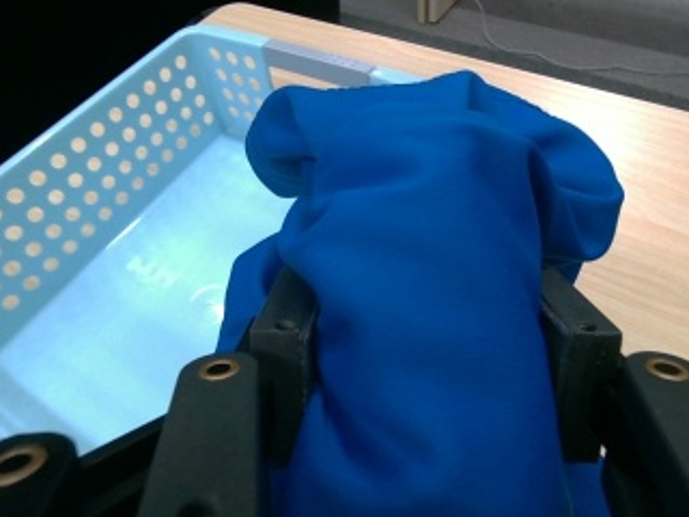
- I'm checking: the light blue perforated basket near (76,268) further than 20 cm from the camera?
- Yep
- Identify the one closer to the camera: the spot at pixel (76,238) or the bunched blue cloth near (431,268). Reply in plain English.
- The bunched blue cloth near (431,268) is the nearer one.
- How far away from the viewer does the spot at pixel (509,390) sit? A rough figure will do. Reply in plain English.
- Approximately 6 cm.
- Tell me the distance between the camera and the spot at pixel (623,483). A rough figure will do. Reply in plain English.
- 6 cm or so.
- Tell me how far into the scene the spot at pixel (147,231) sits, measured from the camera. A rough figure will do. Reply in plain English.
- Maybe 33 cm.
- How far is the spot at pixel (315,423) from where the picture was taken? A rough figure will do. Reply in plain English.
- Depth: 7 cm.
